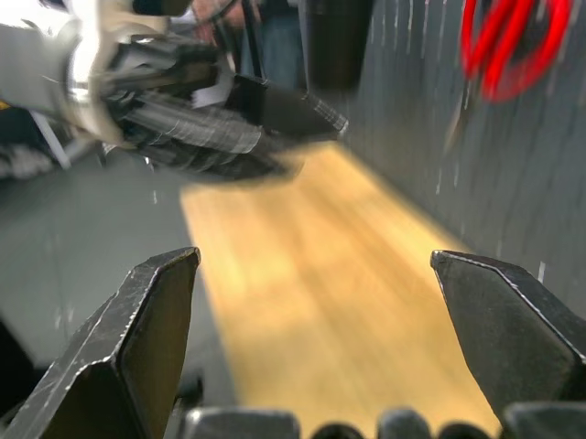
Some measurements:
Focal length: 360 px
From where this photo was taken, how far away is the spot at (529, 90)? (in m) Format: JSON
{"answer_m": 0.276}
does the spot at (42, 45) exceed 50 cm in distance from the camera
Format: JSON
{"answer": false}
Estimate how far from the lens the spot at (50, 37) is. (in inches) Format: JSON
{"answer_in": 7.2}
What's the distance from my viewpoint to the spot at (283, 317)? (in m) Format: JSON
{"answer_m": 0.352}
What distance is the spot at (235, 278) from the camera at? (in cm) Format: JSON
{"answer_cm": 40.0}
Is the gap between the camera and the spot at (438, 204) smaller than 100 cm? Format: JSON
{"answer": true}
